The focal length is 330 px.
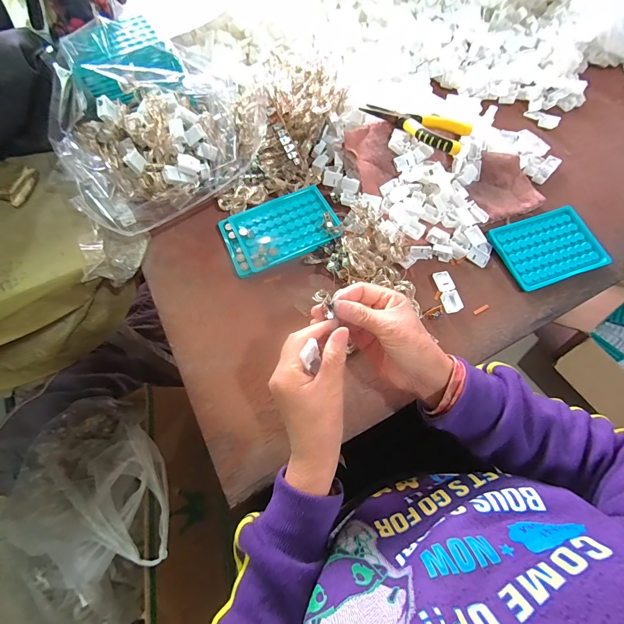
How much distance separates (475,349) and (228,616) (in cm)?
35.2

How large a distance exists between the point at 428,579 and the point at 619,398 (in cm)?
108.4

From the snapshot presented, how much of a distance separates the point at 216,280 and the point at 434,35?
62.0 cm

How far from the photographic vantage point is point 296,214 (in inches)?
17.72

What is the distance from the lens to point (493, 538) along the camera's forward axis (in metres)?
0.237

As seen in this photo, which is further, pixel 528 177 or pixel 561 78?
pixel 561 78

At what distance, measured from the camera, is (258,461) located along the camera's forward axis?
335 millimetres

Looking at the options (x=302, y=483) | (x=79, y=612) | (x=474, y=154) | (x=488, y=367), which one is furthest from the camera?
(x=79, y=612)

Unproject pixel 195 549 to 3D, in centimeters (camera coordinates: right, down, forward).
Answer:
(-19.2, 39.2, 53.9)

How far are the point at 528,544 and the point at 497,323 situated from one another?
24.6cm

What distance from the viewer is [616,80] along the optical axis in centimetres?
60.0

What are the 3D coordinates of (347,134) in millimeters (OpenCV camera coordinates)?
(52, -258, 476)

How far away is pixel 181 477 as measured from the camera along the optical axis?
0.572m

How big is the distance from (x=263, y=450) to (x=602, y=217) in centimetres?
55.9

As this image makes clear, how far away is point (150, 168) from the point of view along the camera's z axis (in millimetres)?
413

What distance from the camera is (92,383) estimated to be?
0.744 metres

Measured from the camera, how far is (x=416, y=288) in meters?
0.418

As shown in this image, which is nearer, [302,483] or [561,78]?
[302,483]

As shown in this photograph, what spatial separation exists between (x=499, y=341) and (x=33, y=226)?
60.3 cm

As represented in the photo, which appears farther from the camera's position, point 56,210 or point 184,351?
point 56,210

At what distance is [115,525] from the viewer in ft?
1.539

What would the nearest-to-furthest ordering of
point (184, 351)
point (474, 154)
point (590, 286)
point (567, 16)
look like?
1. point (184, 351)
2. point (590, 286)
3. point (474, 154)
4. point (567, 16)

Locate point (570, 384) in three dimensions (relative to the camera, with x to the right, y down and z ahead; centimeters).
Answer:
(77.9, 21.9, 98.3)
